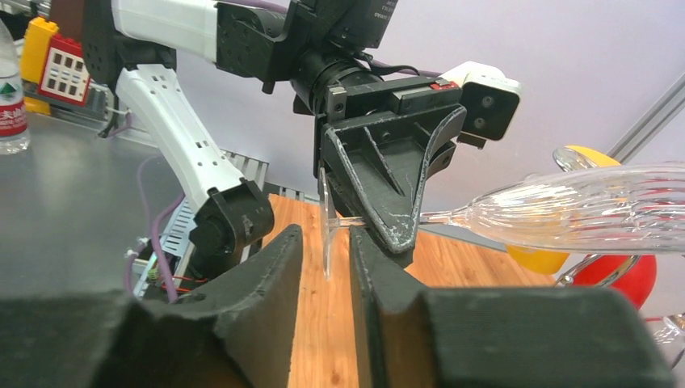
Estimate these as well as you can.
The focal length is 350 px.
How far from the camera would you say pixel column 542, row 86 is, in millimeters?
about 681mm
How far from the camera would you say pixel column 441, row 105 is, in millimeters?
about 229mm
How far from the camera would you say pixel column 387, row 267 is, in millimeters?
about 96mm
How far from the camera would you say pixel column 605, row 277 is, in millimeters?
about 450mm
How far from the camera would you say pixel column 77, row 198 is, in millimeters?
about 504mm
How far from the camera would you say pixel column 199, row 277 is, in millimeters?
about 461mm
